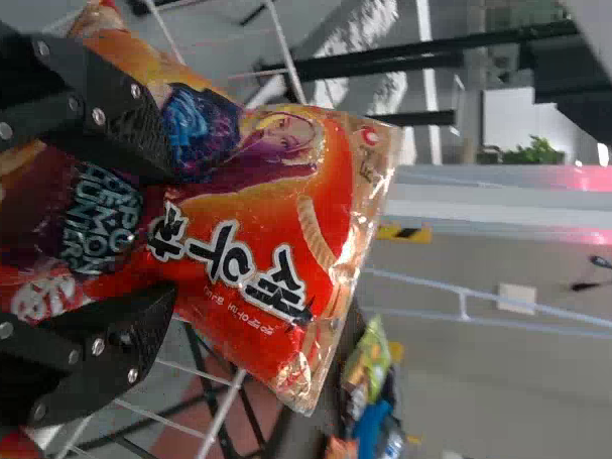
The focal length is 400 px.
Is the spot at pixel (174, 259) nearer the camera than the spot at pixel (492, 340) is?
Yes.
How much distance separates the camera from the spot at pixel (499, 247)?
~1.65 m.
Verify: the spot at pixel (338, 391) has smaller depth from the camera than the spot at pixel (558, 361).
Yes.
